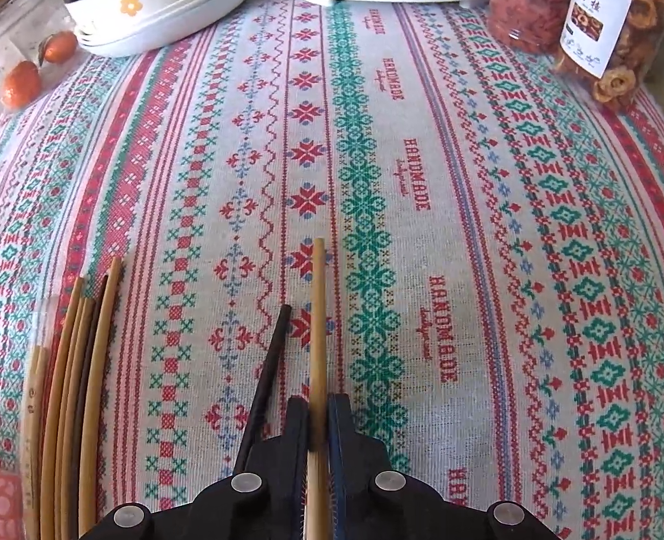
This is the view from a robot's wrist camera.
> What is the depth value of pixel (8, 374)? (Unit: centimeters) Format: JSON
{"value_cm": 14.5}
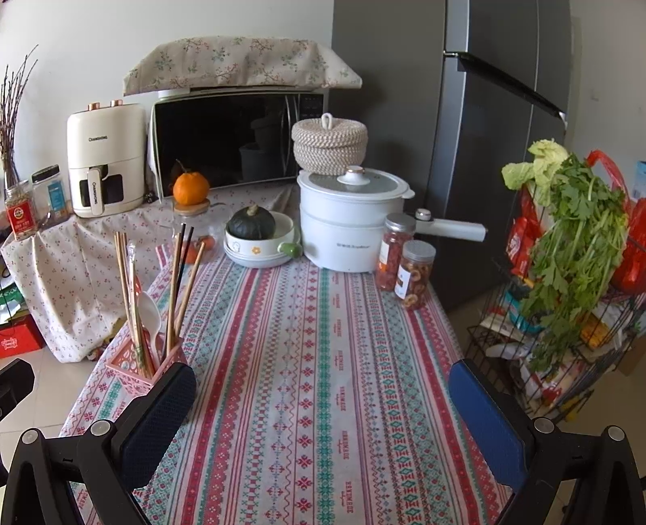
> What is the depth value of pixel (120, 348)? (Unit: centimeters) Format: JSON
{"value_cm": 29.3}
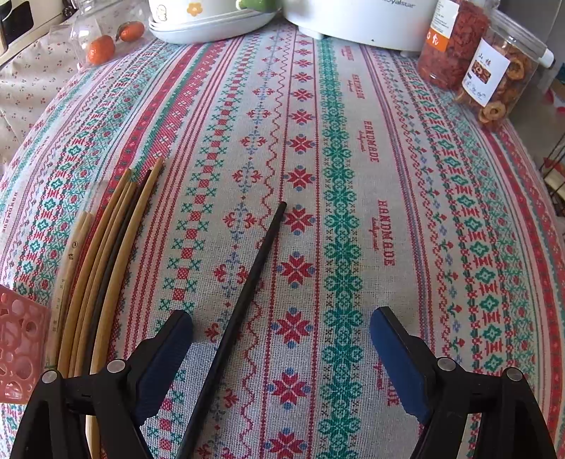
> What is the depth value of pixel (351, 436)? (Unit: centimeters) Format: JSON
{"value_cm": 9.1}
